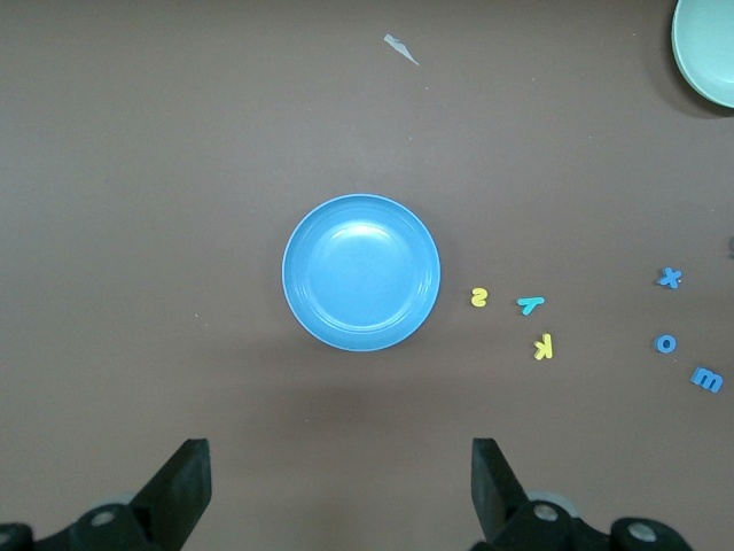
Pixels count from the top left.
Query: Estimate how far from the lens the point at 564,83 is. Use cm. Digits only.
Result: 56.3
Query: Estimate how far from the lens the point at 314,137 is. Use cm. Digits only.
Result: 56.5
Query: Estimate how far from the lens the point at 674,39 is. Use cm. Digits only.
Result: 54.5
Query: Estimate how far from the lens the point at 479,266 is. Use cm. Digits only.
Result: 58.2
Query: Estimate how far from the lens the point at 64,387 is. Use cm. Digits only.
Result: 59.0
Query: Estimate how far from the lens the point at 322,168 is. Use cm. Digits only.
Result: 56.9
